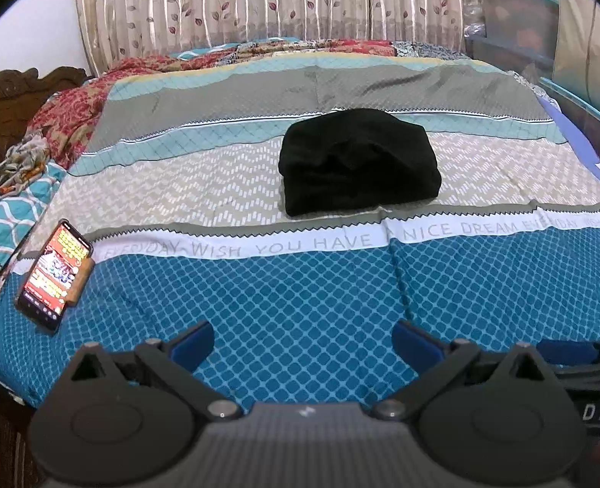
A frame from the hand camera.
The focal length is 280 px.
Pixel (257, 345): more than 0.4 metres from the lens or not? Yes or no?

No.

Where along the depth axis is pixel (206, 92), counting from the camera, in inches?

27.1 inches.

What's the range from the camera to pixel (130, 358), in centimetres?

7.9 centimetres.

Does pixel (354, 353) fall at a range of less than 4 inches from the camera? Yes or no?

No.

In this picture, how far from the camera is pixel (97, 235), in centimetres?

38.6 centimetres.

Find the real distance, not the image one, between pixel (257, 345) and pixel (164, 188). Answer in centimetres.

36.5 centimetres.

